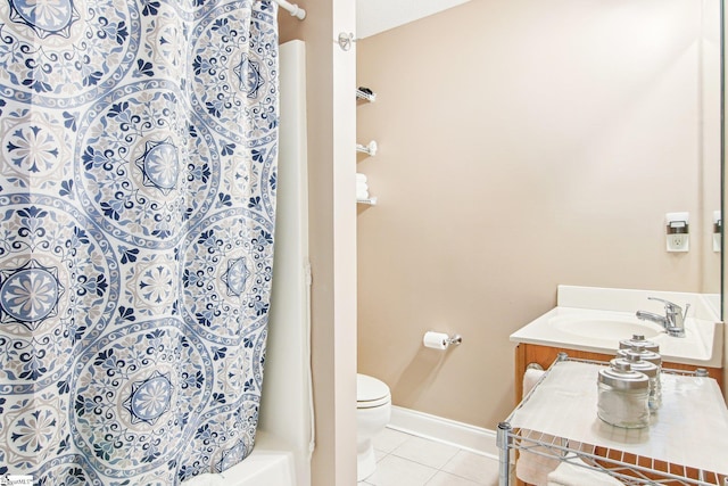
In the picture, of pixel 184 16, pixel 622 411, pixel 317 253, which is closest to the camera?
pixel 622 411

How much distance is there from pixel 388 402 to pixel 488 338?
0.69 meters

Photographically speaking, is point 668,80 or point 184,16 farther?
point 668,80

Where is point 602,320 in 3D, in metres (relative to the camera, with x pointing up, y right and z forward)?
(-0.35, 1.08, 1.87)

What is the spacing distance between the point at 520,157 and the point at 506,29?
730mm

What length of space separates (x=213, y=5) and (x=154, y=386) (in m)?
1.02

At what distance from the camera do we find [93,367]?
0.92 meters

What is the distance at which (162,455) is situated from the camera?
3.18 feet

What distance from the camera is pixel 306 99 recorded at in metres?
1.32

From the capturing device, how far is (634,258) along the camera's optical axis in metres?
1.97

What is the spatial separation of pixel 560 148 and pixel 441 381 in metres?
1.51

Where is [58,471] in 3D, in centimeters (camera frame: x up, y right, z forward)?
(-48, -64, 87)

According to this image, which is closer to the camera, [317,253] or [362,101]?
[317,253]

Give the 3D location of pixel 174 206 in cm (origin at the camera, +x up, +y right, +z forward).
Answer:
(9, -47, 102)

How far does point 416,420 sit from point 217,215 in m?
2.03

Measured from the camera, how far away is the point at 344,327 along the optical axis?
132 cm

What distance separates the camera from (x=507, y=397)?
7.51 ft

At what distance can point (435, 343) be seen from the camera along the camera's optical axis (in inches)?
96.4

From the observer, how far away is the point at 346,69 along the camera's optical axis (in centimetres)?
132

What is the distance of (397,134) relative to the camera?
8.93 feet

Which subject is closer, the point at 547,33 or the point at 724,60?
the point at 724,60

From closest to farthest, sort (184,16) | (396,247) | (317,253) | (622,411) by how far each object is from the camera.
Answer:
(622,411) → (184,16) → (317,253) → (396,247)

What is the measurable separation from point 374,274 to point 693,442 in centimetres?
209
